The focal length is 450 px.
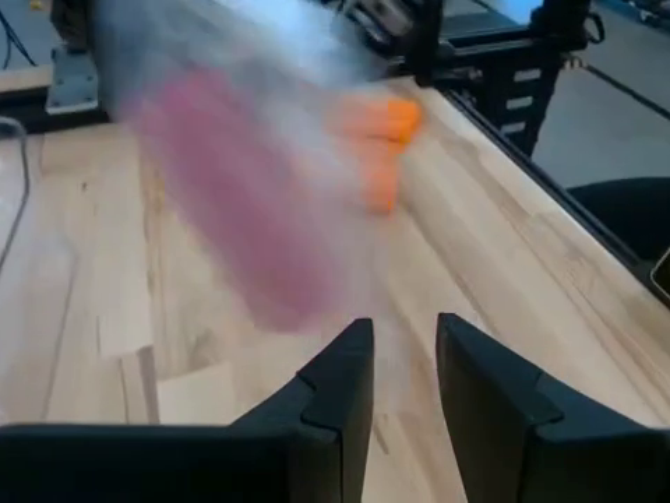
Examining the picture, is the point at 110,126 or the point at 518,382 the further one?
the point at 110,126

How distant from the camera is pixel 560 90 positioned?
231.9 centimetres

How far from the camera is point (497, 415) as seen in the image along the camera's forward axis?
68mm

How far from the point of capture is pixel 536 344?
30.5cm

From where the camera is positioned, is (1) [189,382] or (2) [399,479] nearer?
(2) [399,479]

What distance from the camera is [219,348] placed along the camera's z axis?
1.023 ft

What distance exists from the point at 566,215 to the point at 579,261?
5.8 cm

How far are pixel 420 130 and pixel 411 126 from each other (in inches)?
0.84

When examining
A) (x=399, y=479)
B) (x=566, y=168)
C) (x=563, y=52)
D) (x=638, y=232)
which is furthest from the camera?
(x=566, y=168)

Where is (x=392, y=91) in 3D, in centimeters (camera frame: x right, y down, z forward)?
(7.5, -20.3, 57.4)

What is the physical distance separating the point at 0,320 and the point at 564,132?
2.211 metres

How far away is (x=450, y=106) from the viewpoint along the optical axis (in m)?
0.544

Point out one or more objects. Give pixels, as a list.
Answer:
- roll (240, 197)

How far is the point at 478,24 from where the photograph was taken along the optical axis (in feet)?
2.188

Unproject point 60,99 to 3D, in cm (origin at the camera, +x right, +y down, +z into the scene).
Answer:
(-29.6, -16.4, 51.1)

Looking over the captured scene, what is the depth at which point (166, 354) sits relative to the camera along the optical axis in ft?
1.018

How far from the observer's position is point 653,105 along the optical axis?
86.21 inches

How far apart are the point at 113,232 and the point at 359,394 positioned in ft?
1.251
